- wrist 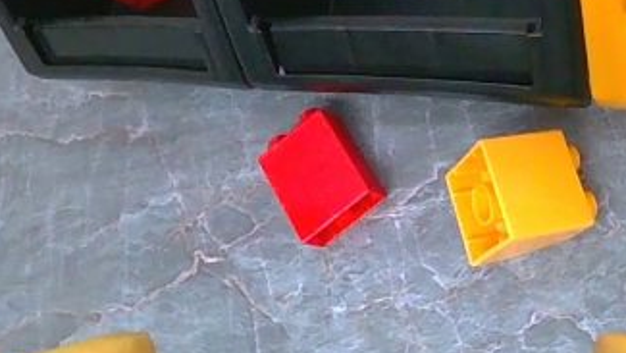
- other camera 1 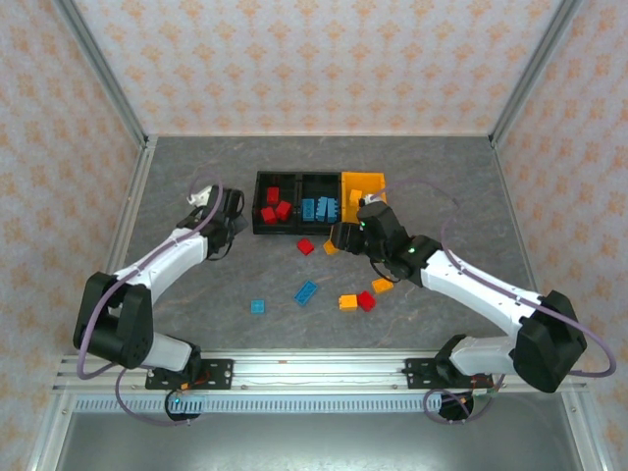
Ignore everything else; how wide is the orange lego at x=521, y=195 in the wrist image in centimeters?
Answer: 4.3 centimeters
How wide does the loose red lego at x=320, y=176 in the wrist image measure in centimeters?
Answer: 3.5 centimeters
